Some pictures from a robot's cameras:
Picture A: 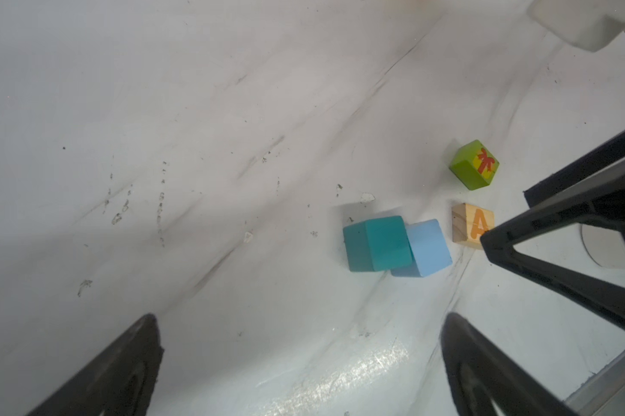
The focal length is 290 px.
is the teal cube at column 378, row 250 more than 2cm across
yes
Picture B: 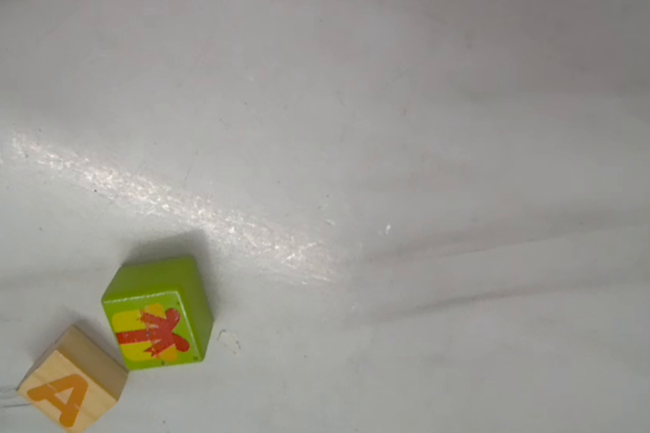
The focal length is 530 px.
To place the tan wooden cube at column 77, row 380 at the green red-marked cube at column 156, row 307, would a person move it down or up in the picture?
up
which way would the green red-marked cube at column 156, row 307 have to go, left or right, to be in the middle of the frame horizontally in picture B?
right
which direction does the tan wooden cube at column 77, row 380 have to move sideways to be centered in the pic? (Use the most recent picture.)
right
